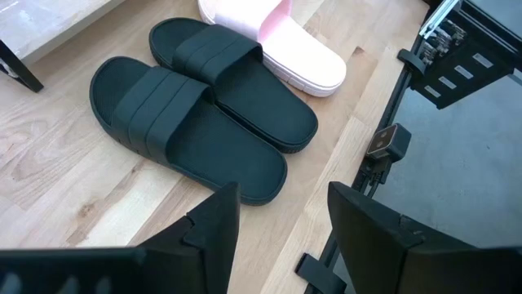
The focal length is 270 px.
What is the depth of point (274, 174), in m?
0.291
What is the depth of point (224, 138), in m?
0.295
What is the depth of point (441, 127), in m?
1.636
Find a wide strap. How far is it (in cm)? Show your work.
Position in the image: (214, 48)
Opposite edges: (180, 71), (246, 37)
Size in pixels = sqrt((246 - 180)^2 + (71 - 37)^2) = 74 px
Actual size: about 8.9 cm
Distance = focal length * actual size / size in pixels = 270 * 8.9 / 74 = 32.5 cm
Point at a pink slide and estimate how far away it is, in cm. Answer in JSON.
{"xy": [302, 60], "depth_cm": 36.6}
